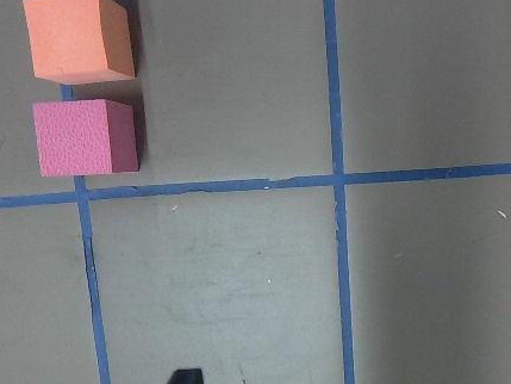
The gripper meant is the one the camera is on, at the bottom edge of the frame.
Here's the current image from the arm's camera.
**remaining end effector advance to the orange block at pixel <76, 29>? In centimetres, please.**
30.7

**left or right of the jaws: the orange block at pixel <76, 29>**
left

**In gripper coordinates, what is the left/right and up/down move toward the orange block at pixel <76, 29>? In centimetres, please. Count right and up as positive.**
[-21.8, 14.4]

